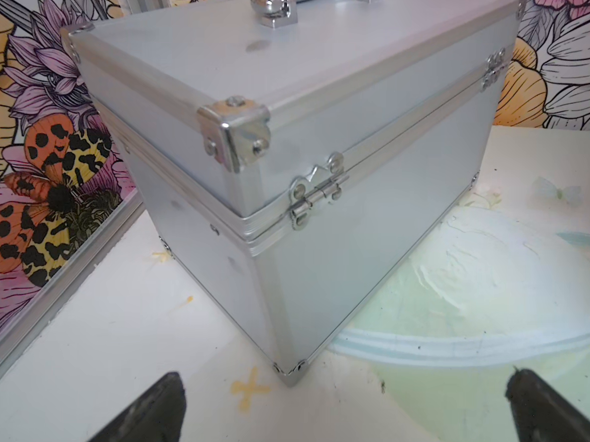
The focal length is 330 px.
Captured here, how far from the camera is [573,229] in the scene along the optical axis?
10.05 inches

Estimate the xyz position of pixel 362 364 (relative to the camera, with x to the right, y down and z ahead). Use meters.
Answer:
(0.044, 0.084, 0.210)

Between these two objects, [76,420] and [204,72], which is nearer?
[204,72]

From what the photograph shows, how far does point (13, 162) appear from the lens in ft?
1.04

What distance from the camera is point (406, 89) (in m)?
0.15

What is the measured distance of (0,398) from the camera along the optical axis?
234mm

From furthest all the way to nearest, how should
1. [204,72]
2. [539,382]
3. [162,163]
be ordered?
[162,163], [204,72], [539,382]

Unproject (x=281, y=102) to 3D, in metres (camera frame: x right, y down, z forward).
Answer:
(-0.004, -0.037, 0.110)

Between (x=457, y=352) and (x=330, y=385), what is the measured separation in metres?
0.08

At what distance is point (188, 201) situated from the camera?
161 mm

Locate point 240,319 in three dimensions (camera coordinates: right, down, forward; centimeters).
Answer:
(-3.1, 5.6, 21.6)

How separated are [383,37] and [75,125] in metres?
0.33

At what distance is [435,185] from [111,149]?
358 millimetres

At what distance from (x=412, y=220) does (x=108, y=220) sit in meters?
0.34

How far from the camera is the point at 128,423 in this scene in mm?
80

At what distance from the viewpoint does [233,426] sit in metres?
0.20

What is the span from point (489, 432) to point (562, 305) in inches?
4.21

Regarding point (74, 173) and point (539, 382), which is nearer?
point (539, 382)

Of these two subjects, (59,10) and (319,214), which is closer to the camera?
(319,214)

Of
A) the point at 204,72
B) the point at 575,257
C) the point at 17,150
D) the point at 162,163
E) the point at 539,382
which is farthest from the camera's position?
the point at 17,150

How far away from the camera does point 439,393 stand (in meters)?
0.19

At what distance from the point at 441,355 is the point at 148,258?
0.24m

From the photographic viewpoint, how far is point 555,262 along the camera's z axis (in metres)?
0.24
